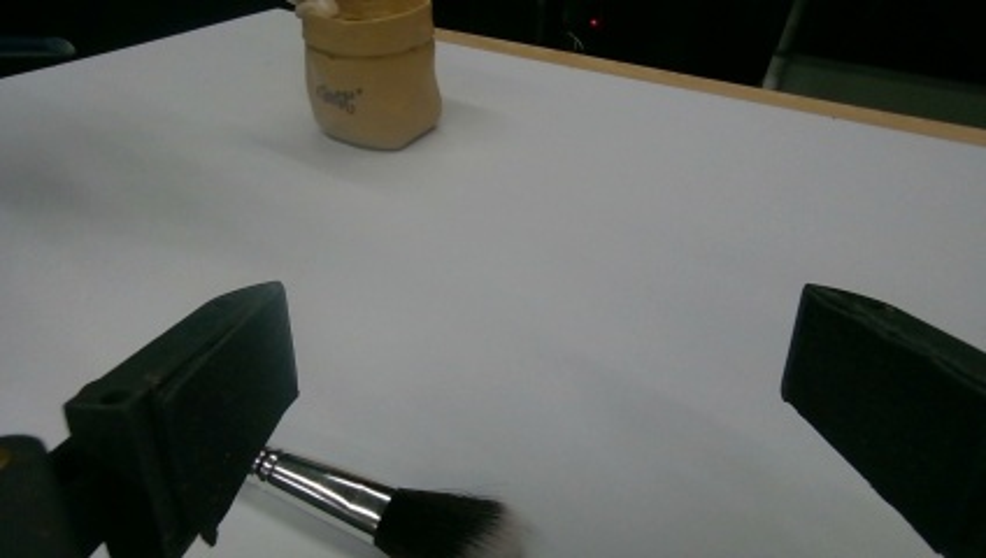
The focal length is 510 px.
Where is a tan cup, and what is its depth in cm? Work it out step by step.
Position in the image: (370, 75)
Opposite edges: (306, 79), (433, 66)
Size in the image = sqrt((433 - 306)**2 + (79 - 66)**2) = 128 px
Physical size ~ 7.8 cm
Distance = focal length * physical size / size in the image = 510 * 7.8 / 128 = 31.1 cm
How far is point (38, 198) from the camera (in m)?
0.28
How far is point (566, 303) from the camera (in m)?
0.21
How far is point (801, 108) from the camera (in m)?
0.41
